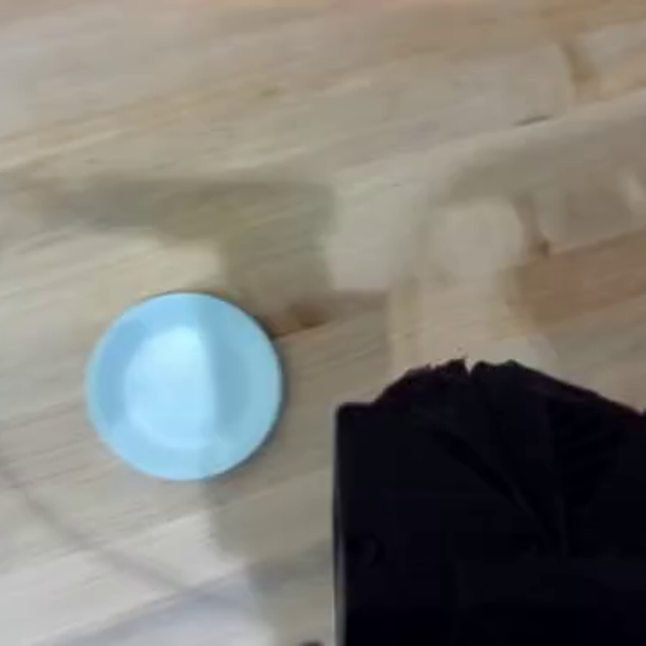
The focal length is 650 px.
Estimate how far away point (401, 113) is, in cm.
41.9
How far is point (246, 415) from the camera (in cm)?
40.9
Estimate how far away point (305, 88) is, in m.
0.41
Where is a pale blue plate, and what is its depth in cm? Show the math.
Pixel: (183, 384)
Opposite edges: (87, 386), (284, 386)
Span in pixels = 284 − 87 = 197 px
Physical span ≈ 11.8 cm
Distance = focal length × physical span / span in pixels = 650 × 11.8 / 197 = 38.9 cm
